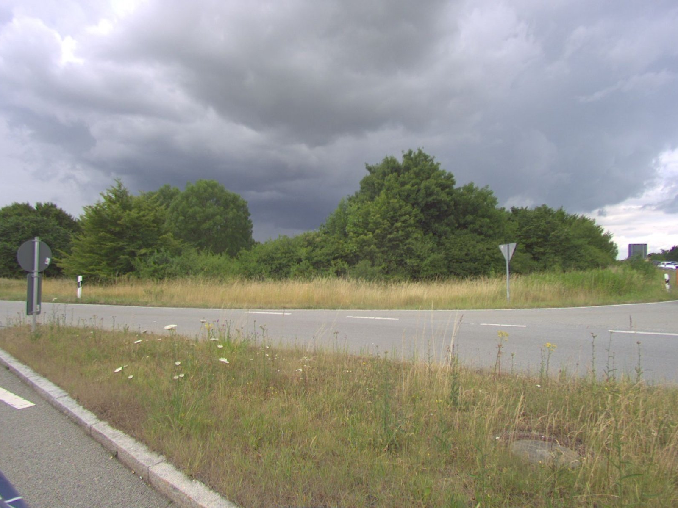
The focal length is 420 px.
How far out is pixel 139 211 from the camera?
26.6m

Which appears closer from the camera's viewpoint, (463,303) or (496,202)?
(463,303)

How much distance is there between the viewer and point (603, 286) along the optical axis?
19.5 meters

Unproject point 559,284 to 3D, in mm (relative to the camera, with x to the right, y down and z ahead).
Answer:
(10131, 1384, 20147)

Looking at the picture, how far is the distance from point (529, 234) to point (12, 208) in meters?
52.6

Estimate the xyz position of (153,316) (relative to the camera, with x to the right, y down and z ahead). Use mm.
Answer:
(-5212, 1716, 11608)

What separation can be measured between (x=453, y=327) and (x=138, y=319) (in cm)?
795

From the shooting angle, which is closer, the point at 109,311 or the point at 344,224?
the point at 109,311

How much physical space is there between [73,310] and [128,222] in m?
12.5

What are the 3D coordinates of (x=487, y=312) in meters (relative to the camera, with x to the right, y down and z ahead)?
(4.61, 1.77, 13.47)

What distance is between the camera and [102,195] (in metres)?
25.7

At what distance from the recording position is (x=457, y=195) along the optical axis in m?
31.2

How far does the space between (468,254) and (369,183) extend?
871 centimetres

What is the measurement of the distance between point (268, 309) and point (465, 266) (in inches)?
688

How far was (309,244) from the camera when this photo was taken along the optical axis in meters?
28.9

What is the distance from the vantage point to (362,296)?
712 inches

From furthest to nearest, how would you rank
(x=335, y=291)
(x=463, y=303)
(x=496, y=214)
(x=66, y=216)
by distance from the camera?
(x=66, y=216), (x=496, y=214), (x=335, y=291), (x=463, y=303)

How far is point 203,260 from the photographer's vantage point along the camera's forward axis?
25836 millimetres

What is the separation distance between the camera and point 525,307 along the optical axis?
14.9 meters

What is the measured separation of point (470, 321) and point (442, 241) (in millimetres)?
19085

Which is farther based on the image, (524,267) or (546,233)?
(546,233)

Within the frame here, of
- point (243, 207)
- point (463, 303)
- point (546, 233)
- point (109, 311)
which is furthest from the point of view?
point (546, 233)

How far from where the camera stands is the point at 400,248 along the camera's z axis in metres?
27.4
